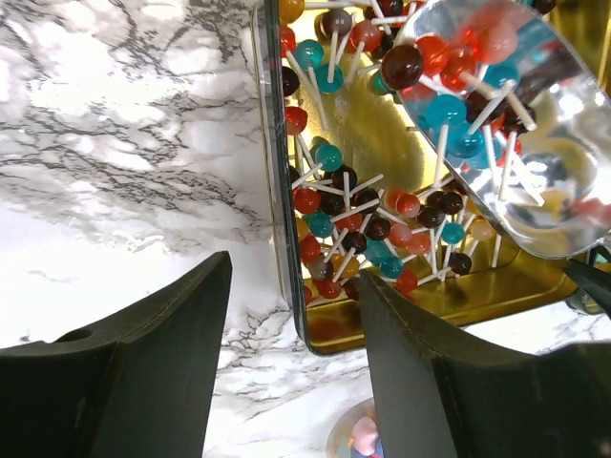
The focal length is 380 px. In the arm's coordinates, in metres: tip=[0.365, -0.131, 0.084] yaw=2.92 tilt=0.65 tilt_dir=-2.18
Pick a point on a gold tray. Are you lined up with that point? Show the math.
Gold tray: at (372, 129)
Where the gripper would land if lowered straight down: (263, 234)
Error right in the picture ≈ 0.063 m
Error up in the picture ≈ 0.057 m
Picture right, in the arm's axes = (cos(yaw), sin(yaw)) = (cos(2.92), sin(2.92)) = (-0.976, 0.220)
Picture up, in the arm's axes = (-sin(yaw), cos(yaw)) = (-0.220, -0.976)
Move = error right * picture right + error up * picture up = 0.063 * (-0.976, 0.220) + 0.057 * (-0.220, -0.976) = (-0.074, -0.042) m
New position = tip + move = (0.365, -0.131) + (-0.074, -0.042) = (0.291, -0.173) m
Distance to move = sqrt((-0.074)^2 + (-0.042)^2) = 0.085 m
Lined up (within 0.02 m)? 0.085 >= 0.02, so no
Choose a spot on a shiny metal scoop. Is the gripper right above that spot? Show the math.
Shiny metal scoop: at (567, 152)
Where the gripper would land if lowered straight down: (263, 234)
Error right in the picture ≈ 0.110 m
Error up in the picture ≈ 0.049 m
Picture right, in the arm's axes = (cos(yaw), sin(yaw)) = (cos(2.92), sin(2.92)) = (-0.976, 0.220)
Picture up, in the arm's axes = (-sin(yaw), cos(yaw)) = (-0.220, -0.976)
Move = error right * picture right + error up * picture up = 0.110 * (-0.976, 0.220) + 0.049 * (-0.220, -0.976) = (-0.118, -0.024) m
New position = tip + move = (0.365, -0.131) + (-0.118, -0.024) = (0.247, -0.155) m
Distance to move = sqrt((-0.118)^2 + (-0.024)^2) = 0.120 m
Lined up (within 0.02 m)? 0.120 >= 0.02, so no
